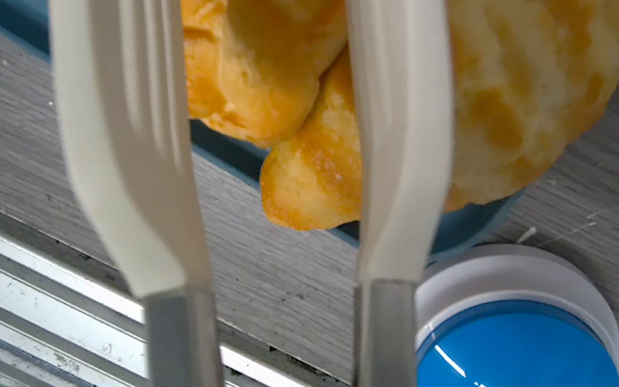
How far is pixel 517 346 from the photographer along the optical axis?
0.158m

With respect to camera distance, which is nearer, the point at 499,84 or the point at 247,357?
the point at 499,84

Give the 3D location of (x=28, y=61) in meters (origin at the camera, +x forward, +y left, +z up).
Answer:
(0.183, 0.111, 0.048)

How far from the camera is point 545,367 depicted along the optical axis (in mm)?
159

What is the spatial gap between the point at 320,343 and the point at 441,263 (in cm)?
6.6

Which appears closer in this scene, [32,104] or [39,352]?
[32,104]

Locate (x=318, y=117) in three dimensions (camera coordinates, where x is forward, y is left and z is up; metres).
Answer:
(0.137, -0.002, 0.020)

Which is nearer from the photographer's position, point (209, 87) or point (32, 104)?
point (209, 87)

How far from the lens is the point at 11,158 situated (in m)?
0.199

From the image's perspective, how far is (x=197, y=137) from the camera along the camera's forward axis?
17.1 cm

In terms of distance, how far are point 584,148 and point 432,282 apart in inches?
2.69

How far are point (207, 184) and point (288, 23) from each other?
0.289 feet

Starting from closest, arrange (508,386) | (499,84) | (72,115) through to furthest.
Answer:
(72,115), (499,84), (508,386)

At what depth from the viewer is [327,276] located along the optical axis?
0.195 m

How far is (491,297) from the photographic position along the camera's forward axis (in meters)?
0.160

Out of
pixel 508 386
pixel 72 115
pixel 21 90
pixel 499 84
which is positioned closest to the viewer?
pixel 72 115

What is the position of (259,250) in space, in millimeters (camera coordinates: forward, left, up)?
(196, 22, -23)

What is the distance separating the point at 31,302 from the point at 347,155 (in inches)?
7.15

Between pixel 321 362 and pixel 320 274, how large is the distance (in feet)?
0.142

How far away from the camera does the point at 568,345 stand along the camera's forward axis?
0.155 metres

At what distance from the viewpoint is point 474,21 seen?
0.112 meters

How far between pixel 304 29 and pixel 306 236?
8.9 centimetres

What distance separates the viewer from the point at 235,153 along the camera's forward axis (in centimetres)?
17.3
